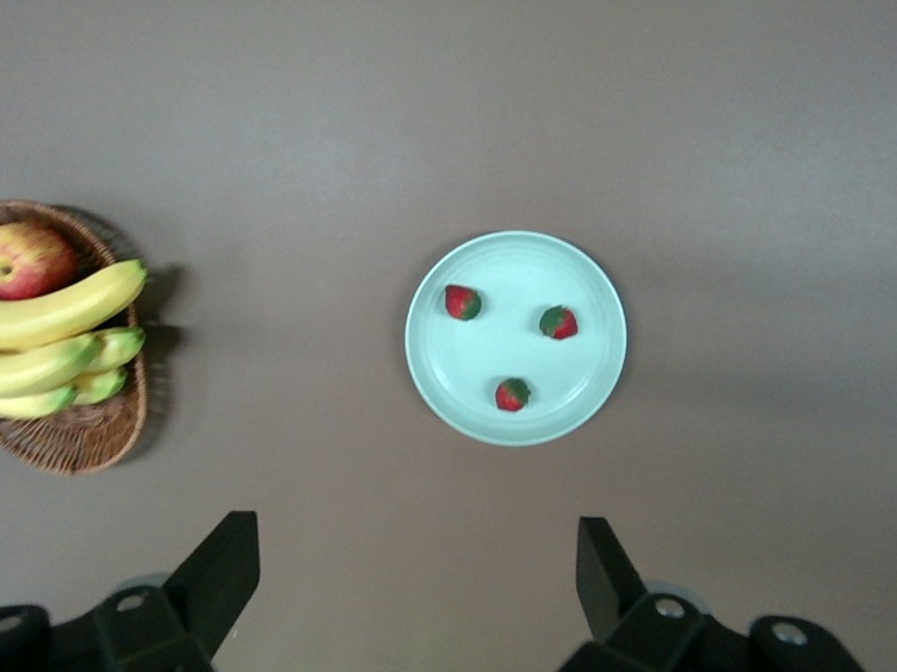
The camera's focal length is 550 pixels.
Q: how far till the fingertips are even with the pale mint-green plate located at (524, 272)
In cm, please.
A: 34.6 centimetres or so.
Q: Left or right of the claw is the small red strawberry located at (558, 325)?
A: I'm going with right.
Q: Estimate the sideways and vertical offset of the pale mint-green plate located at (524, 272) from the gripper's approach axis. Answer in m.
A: It's 0.076 metres to the right and 0.097 metres up in the gripper's frame.
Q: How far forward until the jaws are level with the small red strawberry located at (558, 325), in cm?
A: 33.1 centimetres more.
